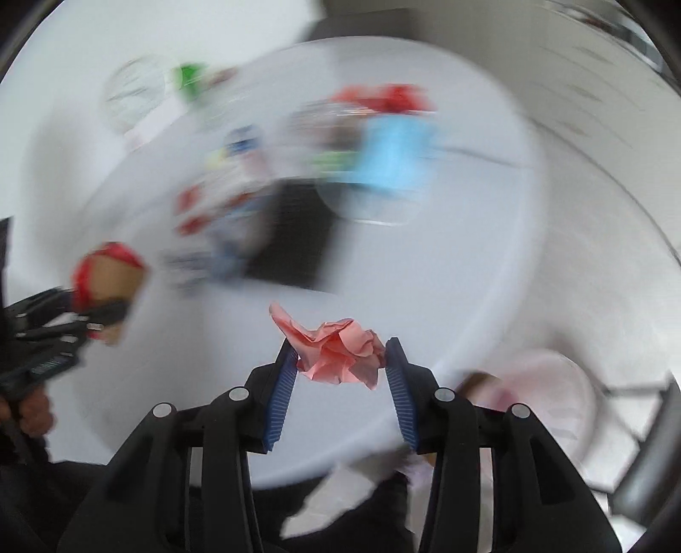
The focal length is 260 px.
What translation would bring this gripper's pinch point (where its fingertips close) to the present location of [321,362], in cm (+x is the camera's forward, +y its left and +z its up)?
(-0.8, 1.0, -0.3)

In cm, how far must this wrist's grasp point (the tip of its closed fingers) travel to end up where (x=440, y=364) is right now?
9.5

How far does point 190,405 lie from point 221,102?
67.0 centimetres

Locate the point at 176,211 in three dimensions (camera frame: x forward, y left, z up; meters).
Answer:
(0.337, 0.250, 0.105)

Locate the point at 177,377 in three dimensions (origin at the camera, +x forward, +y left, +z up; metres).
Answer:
(0.223, 0.170, -0.103)

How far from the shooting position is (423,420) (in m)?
0.07

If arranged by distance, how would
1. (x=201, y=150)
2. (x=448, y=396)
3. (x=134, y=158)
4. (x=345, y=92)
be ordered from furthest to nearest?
(x=134, y=158), (x=201, y=150), (x=345, y=92), (x=448, y=396)

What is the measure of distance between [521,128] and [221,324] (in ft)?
1.51

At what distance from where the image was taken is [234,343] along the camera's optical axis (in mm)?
225

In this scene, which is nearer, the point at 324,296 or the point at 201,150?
the point at 324,296

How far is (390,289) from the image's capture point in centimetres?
21.5

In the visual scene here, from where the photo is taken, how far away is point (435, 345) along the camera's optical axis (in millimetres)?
188

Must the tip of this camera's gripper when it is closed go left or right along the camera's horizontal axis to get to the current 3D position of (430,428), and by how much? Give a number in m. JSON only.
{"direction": "right", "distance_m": 0.026}

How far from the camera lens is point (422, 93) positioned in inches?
13.09

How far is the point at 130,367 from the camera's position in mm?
242

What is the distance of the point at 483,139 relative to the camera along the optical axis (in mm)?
265

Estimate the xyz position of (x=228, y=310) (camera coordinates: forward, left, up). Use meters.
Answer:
(0.241, 0.109, -0.030)

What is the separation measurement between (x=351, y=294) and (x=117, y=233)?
19.30 inches

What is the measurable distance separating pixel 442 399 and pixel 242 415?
2.49 inches

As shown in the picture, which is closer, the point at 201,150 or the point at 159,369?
the point at 159,369

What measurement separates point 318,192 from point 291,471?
9.92 inches

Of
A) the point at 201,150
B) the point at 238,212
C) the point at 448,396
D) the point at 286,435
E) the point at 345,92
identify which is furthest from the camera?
the point at 201,150

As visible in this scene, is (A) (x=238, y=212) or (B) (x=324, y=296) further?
(A) (x=238, y=212)

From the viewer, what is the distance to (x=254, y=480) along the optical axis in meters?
0.17

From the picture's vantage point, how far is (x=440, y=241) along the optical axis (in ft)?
0.73

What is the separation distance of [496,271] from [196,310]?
0.30 metres

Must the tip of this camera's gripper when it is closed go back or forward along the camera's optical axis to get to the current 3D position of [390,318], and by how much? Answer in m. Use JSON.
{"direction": "forward", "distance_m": 0.075}
